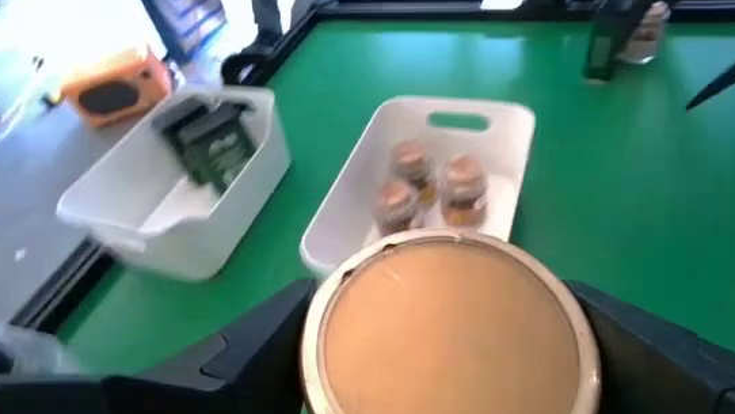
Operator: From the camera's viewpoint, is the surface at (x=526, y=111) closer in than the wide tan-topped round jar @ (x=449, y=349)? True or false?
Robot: False.
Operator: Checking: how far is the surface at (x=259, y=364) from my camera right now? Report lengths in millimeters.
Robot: Maybe 69mm.
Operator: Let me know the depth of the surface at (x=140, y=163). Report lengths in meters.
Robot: The camera is 0.475m from the surface at (x=140, y=163).
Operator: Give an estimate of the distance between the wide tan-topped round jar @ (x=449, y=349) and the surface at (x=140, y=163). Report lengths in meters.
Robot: About 0.474m.
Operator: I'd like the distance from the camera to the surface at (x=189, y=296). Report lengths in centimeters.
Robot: Its depth is about 41.1cm.
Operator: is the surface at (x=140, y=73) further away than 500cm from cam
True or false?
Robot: False.
